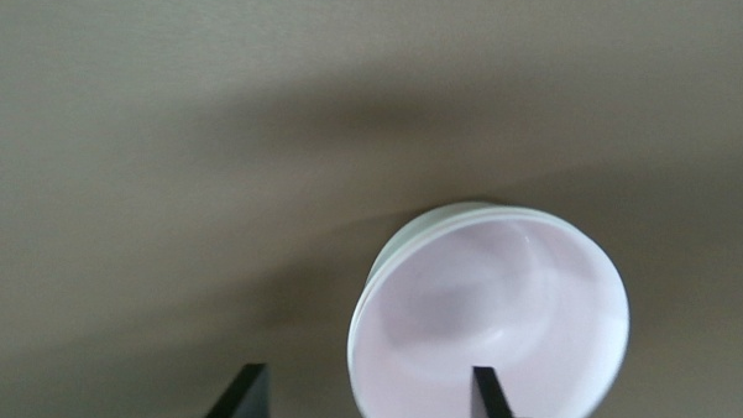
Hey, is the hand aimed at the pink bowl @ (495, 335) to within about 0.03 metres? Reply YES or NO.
NO

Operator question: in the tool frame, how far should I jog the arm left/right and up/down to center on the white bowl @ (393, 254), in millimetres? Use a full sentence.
In the gripper frame, pointing the fingers straight at the white bowl @ (393, 254) calls for a shift of 8 millimetres right and 37 millimetres up.

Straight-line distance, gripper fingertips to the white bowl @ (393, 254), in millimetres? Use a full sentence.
Distance from the claw tips to the white bowl @ (393, 254) is estimated at 60 millimetres.

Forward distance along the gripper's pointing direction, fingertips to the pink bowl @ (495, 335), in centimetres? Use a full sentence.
Ignoring sideways offset, the pink bowl @ (495, 335) is ahead of the fingertips along the tool axis by 9.1 centimetres.

